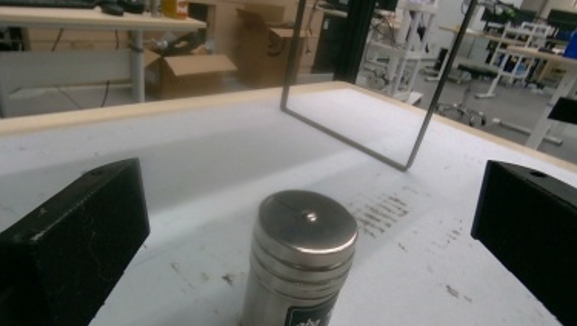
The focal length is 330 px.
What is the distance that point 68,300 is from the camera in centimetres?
5.9

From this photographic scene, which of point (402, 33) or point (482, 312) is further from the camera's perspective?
point (402, 33)

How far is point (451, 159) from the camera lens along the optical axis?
16.89 inches

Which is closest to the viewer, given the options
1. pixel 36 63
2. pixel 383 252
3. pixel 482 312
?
pixel 482 312

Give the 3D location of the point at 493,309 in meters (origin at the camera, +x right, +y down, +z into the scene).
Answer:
(0.129, 0.093, 0.216)

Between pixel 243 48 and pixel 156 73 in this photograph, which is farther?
pixel 243 48

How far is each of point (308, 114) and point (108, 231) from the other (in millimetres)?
420

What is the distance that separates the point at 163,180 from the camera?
0.270 m

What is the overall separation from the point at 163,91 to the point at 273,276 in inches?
87.46

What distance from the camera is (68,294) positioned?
0.059 metres

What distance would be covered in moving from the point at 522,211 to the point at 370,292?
0.146 metres

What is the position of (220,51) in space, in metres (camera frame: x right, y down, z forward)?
(-0.560, -0.919, 2.706)

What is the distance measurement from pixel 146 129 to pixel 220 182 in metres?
0.120

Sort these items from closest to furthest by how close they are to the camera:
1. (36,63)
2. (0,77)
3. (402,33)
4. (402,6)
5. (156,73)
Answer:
(0,77) → (36,63) → (156,73) → (402,6) → (402,33)

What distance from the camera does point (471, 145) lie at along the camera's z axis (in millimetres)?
487

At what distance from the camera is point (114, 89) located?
2149 mm

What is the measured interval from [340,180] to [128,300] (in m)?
0.212

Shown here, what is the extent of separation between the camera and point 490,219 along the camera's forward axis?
8.9 cm

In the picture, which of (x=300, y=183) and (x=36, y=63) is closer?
(x=300, y=183)

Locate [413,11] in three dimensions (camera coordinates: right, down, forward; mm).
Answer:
(903, -1104, 2435)

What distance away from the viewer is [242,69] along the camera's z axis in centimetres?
280.3

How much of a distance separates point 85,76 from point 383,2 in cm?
178.2

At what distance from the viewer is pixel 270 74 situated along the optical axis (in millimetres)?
2780
